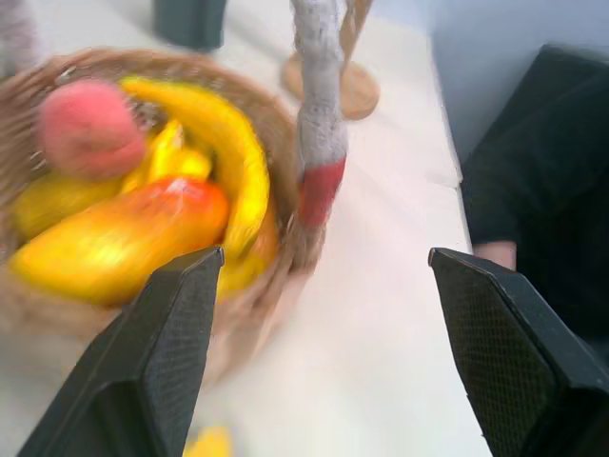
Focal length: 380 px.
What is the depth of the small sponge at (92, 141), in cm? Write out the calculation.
Actual size: about 5.3 cm
Edges: (78, 81), (102, 179)
Size in the image = sqrt((102 - 78)^2 + (179 - 81)^2) = 101 px
Depth = focal length * actual size / size in the image = 380 * 5.3 / 101 = 19.9 cm
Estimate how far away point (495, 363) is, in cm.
7.1
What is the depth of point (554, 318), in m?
0.06
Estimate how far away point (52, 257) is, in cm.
16.1
